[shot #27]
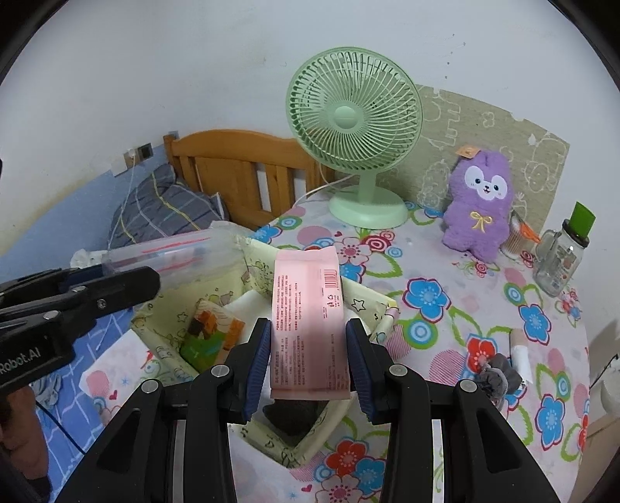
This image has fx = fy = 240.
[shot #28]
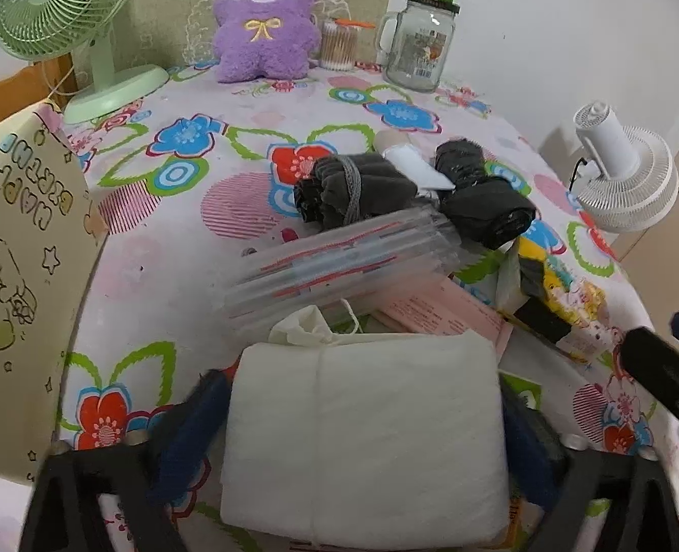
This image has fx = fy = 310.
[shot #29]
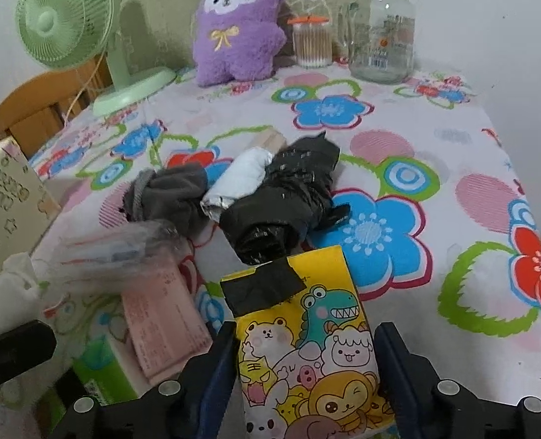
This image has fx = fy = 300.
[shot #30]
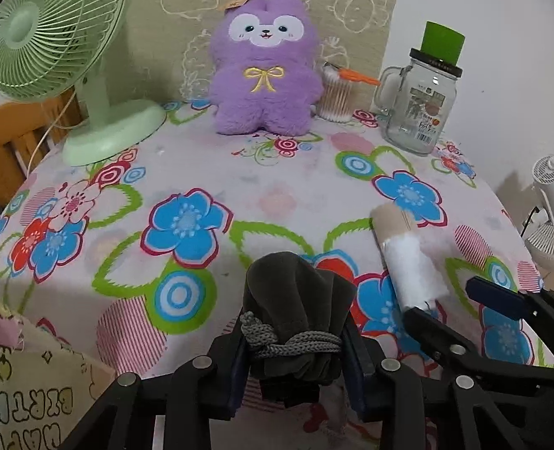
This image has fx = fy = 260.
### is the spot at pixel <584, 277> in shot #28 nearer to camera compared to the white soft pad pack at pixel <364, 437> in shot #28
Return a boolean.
false

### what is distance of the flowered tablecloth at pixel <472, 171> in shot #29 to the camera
The estimated depth of the flowered tablecloth at pixel <472, 171> in shot #29 from the camera is 19.8cm.

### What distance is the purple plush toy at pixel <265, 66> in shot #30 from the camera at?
The purple plush toy at pixel <265, 66> in shot #30 lies at roughly 24.8cm from the camera.

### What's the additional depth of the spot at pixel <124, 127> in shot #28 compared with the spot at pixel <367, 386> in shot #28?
The depth of the spot at pixel <124, 127> in shot #28 minus the depth of the spot at pixel <367, 386> in shot #28 comes out to 15.8cm.

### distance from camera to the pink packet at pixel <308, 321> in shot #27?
The z-distance from the camera to the pink packet at pixel <308, 321> in shot #27 is 12.3cm.

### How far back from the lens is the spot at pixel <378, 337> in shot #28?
The distance between the lens and the spot at pixel <378, 337> in shot #28 is 10.1cm.

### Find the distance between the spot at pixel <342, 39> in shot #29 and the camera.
The spot at pixel <342, 39> in shot #29 sits 39.2cm from the camera.

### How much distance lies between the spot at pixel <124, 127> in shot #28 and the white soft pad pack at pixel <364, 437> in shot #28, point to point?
Measured point to point, the spot at pixel <124, 127> in shot #28 and the white soft pad pack at pixel <364, 437> in shot #28 are 35.0cm apart.

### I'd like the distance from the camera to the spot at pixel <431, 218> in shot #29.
The distance between the lens and the spot at pixel <431, 218> in shot #29 is 17.1cm.

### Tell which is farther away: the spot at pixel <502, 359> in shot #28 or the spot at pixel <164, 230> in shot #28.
Given the spot at pixel <502, 359> in shot #28 and the spot at pixel <164, 230> in shot #28, the farther one from the lens is the spot at pixel <164, 230> in shot #28.

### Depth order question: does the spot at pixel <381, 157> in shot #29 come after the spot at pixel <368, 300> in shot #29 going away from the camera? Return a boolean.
true

